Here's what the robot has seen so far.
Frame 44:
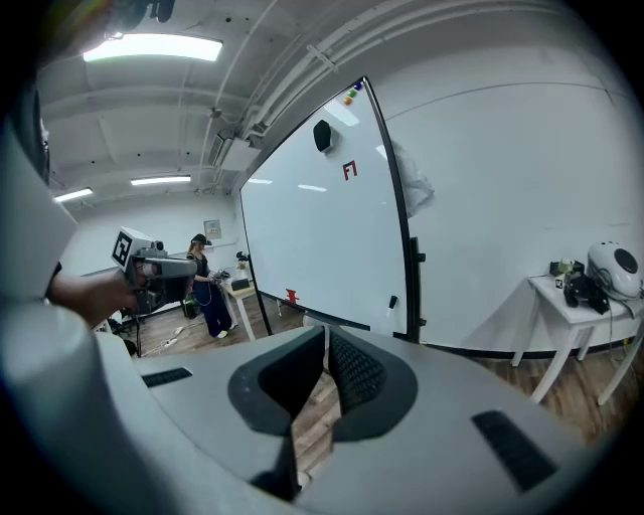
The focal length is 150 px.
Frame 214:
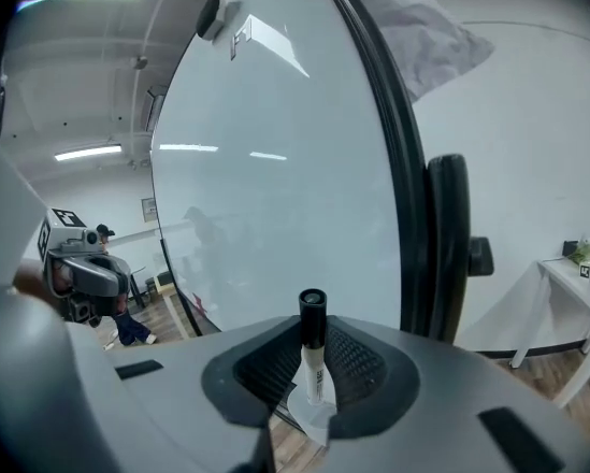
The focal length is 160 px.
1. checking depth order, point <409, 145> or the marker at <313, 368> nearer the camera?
Point <409, 145>.
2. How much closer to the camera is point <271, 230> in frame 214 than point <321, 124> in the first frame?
0.278 metres.
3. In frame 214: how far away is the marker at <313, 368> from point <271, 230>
0.134 metres.
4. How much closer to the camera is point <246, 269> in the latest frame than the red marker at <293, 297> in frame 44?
0.633 metres.
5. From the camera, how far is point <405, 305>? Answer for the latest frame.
0.095 metres.
